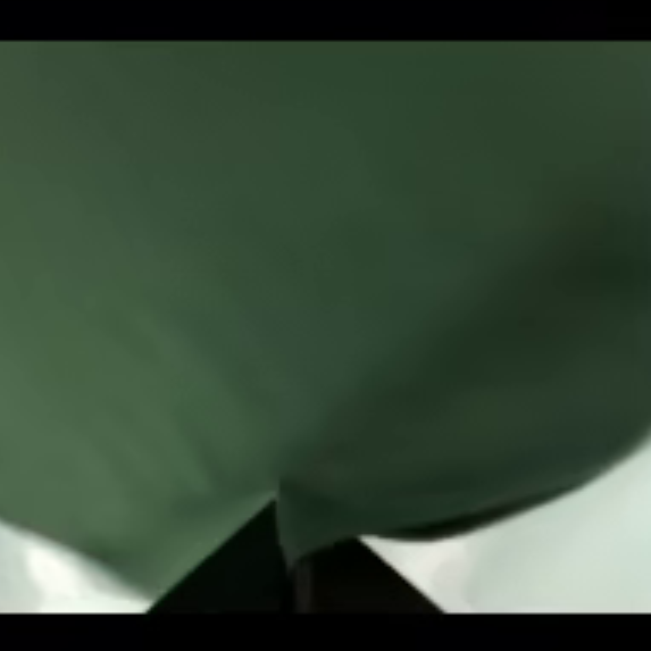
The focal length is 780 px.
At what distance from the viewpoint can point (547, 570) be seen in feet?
0.675

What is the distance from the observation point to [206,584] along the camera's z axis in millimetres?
138

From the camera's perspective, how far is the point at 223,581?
14.0cm

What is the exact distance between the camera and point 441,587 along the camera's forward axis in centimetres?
23.0

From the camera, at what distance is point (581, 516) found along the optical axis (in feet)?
0.639

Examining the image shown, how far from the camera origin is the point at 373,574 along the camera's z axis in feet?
0.477

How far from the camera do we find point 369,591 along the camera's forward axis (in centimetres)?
13.7

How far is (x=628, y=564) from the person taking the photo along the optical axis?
0.191 meters

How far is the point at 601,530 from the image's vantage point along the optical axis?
0.629ft
